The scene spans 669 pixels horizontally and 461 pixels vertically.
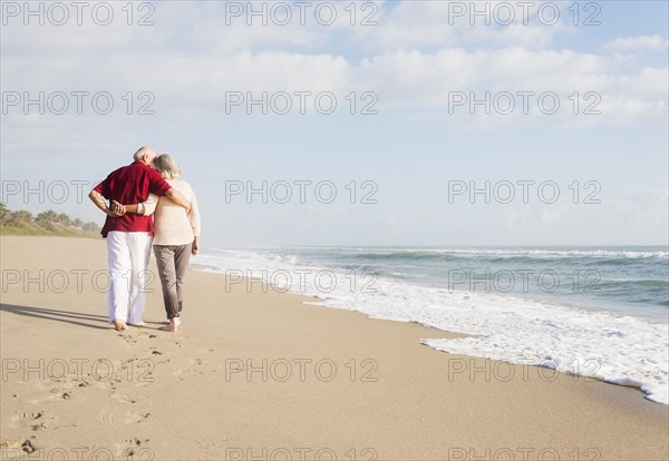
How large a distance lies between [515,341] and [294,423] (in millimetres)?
3877

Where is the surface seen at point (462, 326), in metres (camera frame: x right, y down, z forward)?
(1.68, 1.27, 7.57)

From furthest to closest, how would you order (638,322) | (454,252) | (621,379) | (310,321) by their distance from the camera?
(454,252) > (638,322) > (310,321) > (621,379)

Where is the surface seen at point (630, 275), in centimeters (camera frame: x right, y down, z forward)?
(1054, 161, 2048)

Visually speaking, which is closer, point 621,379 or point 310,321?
point 621,379

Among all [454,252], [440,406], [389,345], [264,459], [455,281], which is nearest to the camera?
[264,459]

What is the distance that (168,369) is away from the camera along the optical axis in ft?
14.1

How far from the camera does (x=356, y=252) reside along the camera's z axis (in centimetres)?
5128

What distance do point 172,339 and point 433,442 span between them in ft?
9.31

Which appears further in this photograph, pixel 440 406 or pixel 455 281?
pixel 455 281

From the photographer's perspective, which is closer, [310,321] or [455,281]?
[310,321]

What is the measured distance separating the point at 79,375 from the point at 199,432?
1228 millimetres

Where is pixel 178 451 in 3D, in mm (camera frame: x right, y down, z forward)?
(-811, 1154, 3002)

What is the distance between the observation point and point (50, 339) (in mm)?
4902

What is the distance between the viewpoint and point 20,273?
9.63 meters

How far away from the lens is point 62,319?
230 inches

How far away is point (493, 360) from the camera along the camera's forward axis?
5.59 metres

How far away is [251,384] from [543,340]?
402 centimetres

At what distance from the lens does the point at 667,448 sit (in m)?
3.55

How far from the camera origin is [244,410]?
143 inches

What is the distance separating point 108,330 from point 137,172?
1.51 m

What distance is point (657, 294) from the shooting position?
1422cm

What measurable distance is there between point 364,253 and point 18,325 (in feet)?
137
